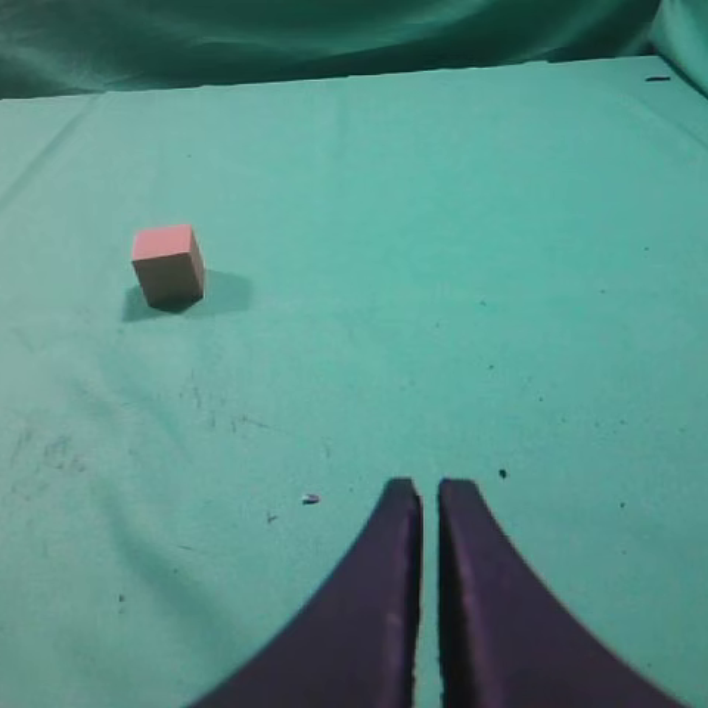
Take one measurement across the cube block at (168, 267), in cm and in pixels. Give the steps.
True size ≈ 4.7 cm
Endpoints: (158, 227), (179, 309)
Size in pixels = √((179 - 158)² + (309 - 227)²) = 85 px
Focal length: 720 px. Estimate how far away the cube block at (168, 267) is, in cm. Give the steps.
Depth = focal length · true size / size in pixels = 720 · 4.7 / 85 = 39.8 cm
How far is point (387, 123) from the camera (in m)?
0.602
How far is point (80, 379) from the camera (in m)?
0.358
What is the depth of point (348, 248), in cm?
44.2
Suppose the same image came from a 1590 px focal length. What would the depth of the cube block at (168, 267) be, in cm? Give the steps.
Depth = focal length · true size / size in pixels = 1590 · 4.7 / 85 = 87.9 cm
